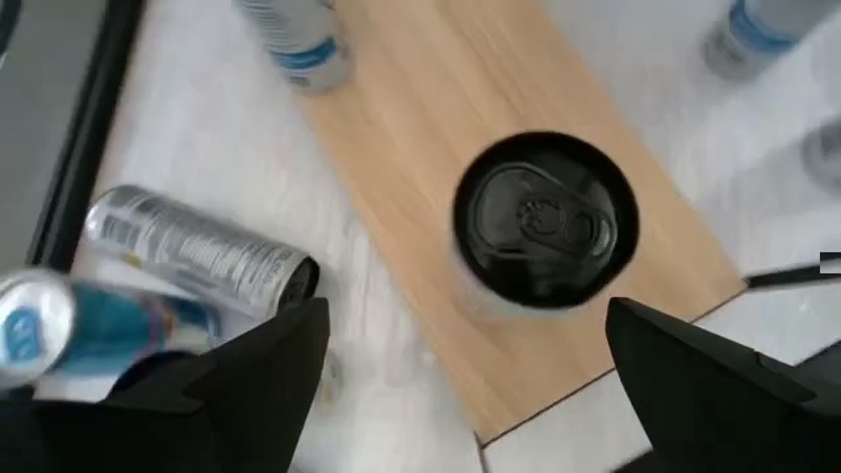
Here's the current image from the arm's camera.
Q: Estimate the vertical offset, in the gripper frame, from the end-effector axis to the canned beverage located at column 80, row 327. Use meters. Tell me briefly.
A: You'd move 0.050 meters down.
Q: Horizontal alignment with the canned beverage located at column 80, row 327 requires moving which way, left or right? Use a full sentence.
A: In the photo, the canned beverage located at column 80, row 327 is found to the left of the gripper.
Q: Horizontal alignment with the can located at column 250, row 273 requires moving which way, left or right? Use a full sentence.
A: In the photo, the can located at column 250, row 273 is found to the left of the gripper.
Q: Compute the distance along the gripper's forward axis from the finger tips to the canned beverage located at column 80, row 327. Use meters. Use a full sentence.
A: Along where the gripper points, the separation between its tips and the canned beverage located at column 80, row 327 is 0.074 meters.
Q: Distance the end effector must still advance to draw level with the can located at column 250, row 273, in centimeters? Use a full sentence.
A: The along-axis distance from the fingertips to the can located at column 250, row 273 works out to 15.2 centimeters.
